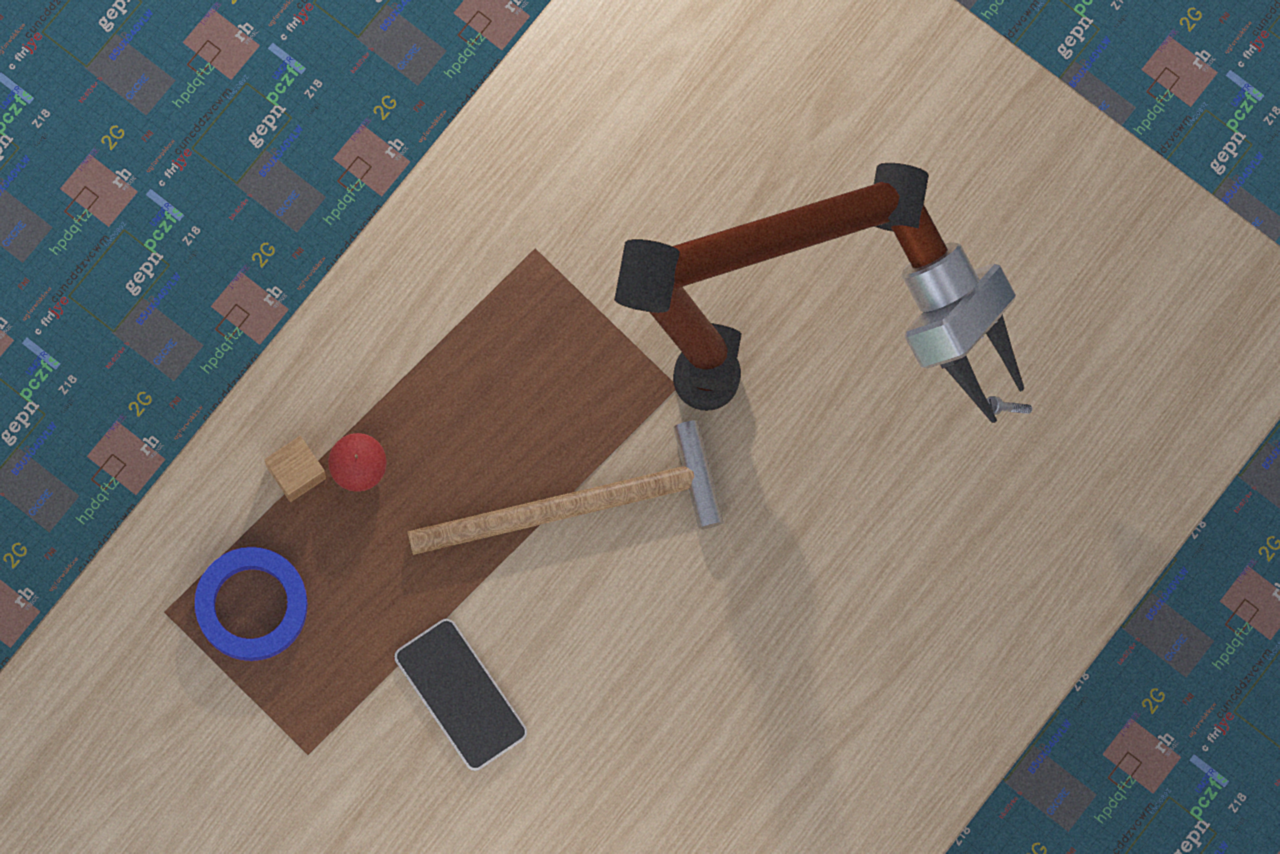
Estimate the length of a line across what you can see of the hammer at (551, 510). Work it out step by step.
Real size ≈ 31.7 cm
Edge pixels: (411, 546), (710, 471)
Apparent size = √((710 - 411)² + (546 - 471)²) = 308 px
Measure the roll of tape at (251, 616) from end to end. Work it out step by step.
Real size ≈ 11.6 cm
Edge pixels: (251, 547), (251, 660)
Apparent size = 660 - 547 = 113 px
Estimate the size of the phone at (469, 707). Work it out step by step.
Real size ≈ 14.8 cm
Edge pixels: (420, 635), (501, 754)
Apparent size = √((501 - 420)² + (754 - 635)²) = 144 px
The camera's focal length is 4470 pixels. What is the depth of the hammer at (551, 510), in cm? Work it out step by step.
Depth = focal length × real size / apparent size = 4470 × 31.7 / 308 = 460.1 cm
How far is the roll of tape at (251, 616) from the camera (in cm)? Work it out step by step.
Depth = focal length × real size / apparent size = 4470 × 11.6 / 113 = 458.9 cm
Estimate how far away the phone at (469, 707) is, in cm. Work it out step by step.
Depth = focal length × real size / apparent size = 4470 × 14.8 / 144 = 459.4 cm
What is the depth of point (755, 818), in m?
4.57
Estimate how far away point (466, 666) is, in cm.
458.3
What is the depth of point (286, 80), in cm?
538.8
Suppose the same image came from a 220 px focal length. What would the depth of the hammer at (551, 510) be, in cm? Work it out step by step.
Depth = focal length × real size / apparent size = 220 × 31.7 / 308 = 22.6 cm
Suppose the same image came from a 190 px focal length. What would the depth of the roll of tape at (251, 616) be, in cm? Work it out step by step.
Depth = focal length × real size / apparent size = 190 × 11.6 / 113 = 19.5 cm
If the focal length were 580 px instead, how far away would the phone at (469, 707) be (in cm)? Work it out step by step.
Depth = focal length × real size / apparent size = 580 × 14.8 / 144 = 59.6 cm
